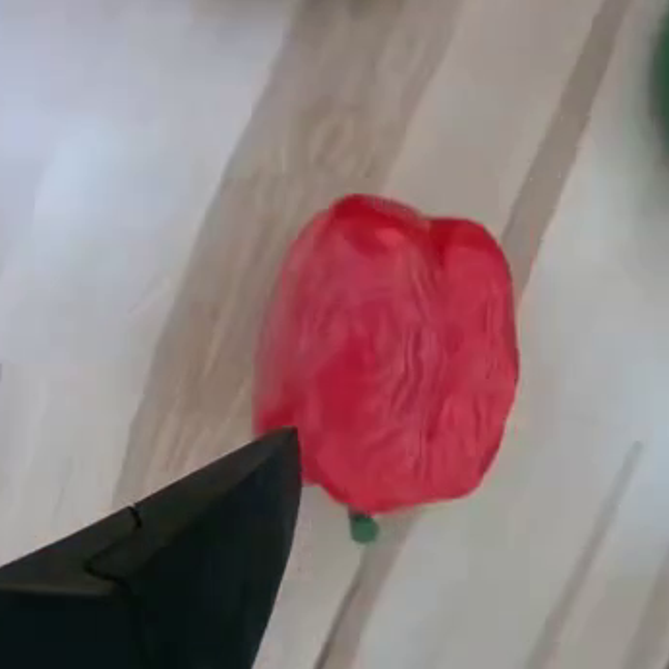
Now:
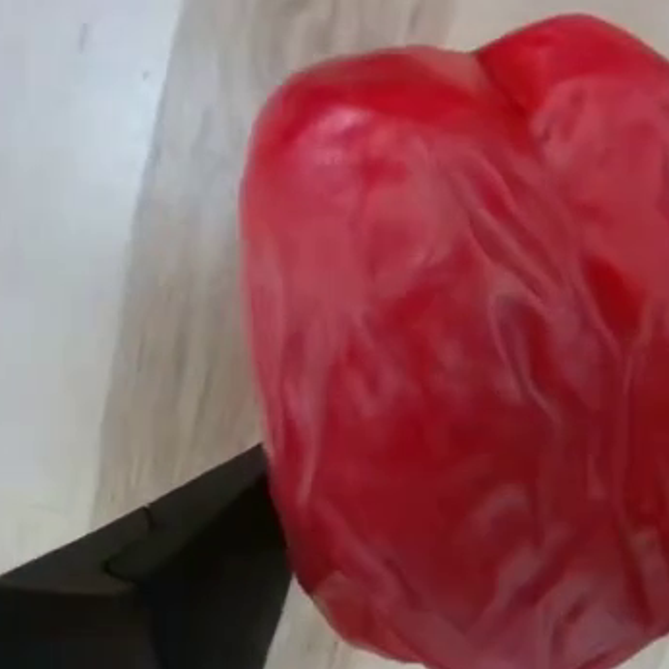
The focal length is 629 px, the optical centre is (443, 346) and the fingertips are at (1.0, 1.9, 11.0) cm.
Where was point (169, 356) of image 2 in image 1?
[208, 312]
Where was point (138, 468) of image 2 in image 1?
[174, 383]
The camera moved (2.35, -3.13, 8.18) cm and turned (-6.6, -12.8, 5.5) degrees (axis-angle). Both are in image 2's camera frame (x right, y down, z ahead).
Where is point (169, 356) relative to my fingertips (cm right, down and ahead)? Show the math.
Match in image 1: (208, 312)
Lens distortion: small
Without the rotation = (208, 312) rotated by (6.6, 12.8, -5.5) degrees = (351, 258)
Shift in x = 351 - 169 = 182 px
Pixels from centre = 351 - 443 = -92 px
Depth = (focal length * move right - pixels from centre * move ahead) / shift = (629 * 2.35 - (-92) * 8.18) / 182 = (1478.15 - (-752.56)) / 182 = 2230.71 / 182 = 12.3 cm
Right of the camera = (x - centre x) * depth / focal length = (169 - 443) * 12.3 / 629 = -5.4 cm
Down from the camera = (y - centre y) * depth / focal length = (356 - 346) * 12.3 / 629 = 0.2 cm
From the fingertips = (right, down, depth) - fingertips = (-5.4, 0.2, 12.3) - (1.0, 1.9, 11.0) = (-6.4, -1.7, 1.3) cm
Between the fingers? no
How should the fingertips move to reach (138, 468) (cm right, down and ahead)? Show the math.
Match in image 1: (174, 383)
Lens distortion: small
Without the rotation = (174, 383) rotated by (6.6, 12.8, -5.5) degrees = (329, 328)
Shift in x = 329 - 138 = 191 px
Pixels from centre = 329 - 443 = -114 px
Depth = (focal length * move right - pixels from centre * move ahead) / shift = (629 * 2.35 - (-114) * 8.18) / 191 = (1478.15 - (-932.52)) / 191 = 2410.67 / 191 = 12.6 cm
Right of the camera = (x - centre x) * depth / focal length = (138 - 443) * 12.6 / 629 = -6.1 cm
Down from the camera = (y - centre y) * depth / focal length = (468 - 346) * 12.6 / 629 = 2.4 cm
From the fingertips = (right, down, depth) - fingertips = (-6.1, 2.4, 12.6) - (1.0, 1.9, 11.0) = (-7.1, 0.5, 1.6) cm
Between the fingers? no
